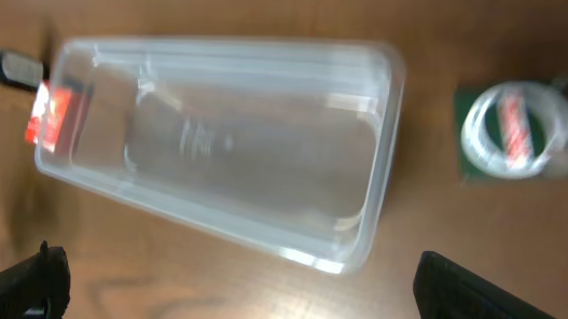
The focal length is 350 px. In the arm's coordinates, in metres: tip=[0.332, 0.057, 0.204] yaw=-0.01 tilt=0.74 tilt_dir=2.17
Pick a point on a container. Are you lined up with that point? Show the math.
Container: pixel (229, 134)
Where the gripper would land if lowered straight down: (366, 231)
Gap right in the picture ≈ -0.126 m
Gap up in the picture ≈ 0.090 m
Picture right, in the arm's axes = (cos(yaw), sin(yaw)) = (cos(-0.01), sin(-0.01)) = (1.000, -0.010)
Picture up, in the arm's axes = (-sin(yaw), cos(yaw)) = (0.010, 1.000)
Move = gap right × picture right + gap up × picture up = -0.126 × (1.000, -0.010) + 0.090 × (0.010, 1.000) = (-0.125, 0.091) m
Target = tip + move = (0.332, 0.057) + (-0.125, 0.091) = (0.207, 0.148) m
Length of the move = √((-0.125)² + 0.091²) = 0.155 m
Lined up (within 0.02 m)? 0.155 ≥ 0.02, so no
